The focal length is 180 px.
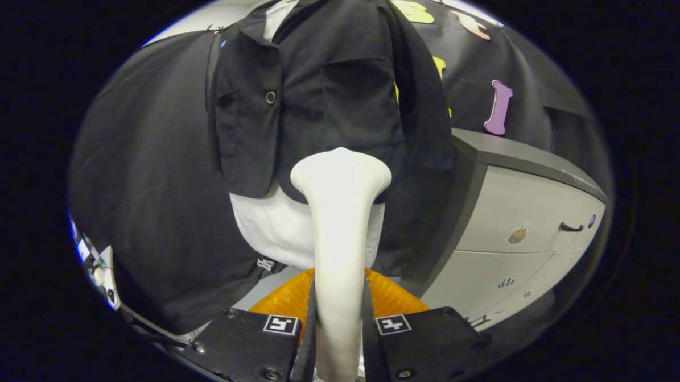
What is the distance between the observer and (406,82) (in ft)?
0.723

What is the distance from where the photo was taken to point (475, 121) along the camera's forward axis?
0.544 m

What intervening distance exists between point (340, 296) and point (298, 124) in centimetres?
28.4

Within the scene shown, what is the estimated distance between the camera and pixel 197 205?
2.341 feet

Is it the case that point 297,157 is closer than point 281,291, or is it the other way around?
point 281,291

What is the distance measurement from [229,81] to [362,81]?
0.968 feet

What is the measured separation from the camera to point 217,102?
29.9 centimetres

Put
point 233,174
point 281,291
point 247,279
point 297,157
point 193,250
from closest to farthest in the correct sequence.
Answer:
point 281,291 → point 297,157 → point 233,174 → point 193,250 → point 247,279

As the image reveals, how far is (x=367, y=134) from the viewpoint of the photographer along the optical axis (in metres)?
0.247

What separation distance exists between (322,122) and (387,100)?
0.351ft

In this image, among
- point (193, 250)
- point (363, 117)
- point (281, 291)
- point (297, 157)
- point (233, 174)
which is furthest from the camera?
point (193, 250)

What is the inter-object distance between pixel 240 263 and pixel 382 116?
45.34 inches

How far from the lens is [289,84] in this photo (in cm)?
25.2

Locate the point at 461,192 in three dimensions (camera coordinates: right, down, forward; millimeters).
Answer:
(174, 1, 222)

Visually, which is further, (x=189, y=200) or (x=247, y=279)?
(x=247, y=279)

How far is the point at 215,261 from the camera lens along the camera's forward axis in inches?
30.48

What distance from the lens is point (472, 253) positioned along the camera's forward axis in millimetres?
232

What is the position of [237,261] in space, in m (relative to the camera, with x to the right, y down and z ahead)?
(-0.630, 0.489, 0.906)

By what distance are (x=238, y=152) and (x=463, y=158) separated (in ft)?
1.373

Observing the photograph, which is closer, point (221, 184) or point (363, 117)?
point (363, 117)

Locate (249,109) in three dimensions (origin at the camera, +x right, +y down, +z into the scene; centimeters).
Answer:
(-17.7, -18.4, 29.2)

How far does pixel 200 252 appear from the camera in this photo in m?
0.700

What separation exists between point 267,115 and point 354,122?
162 millimetres
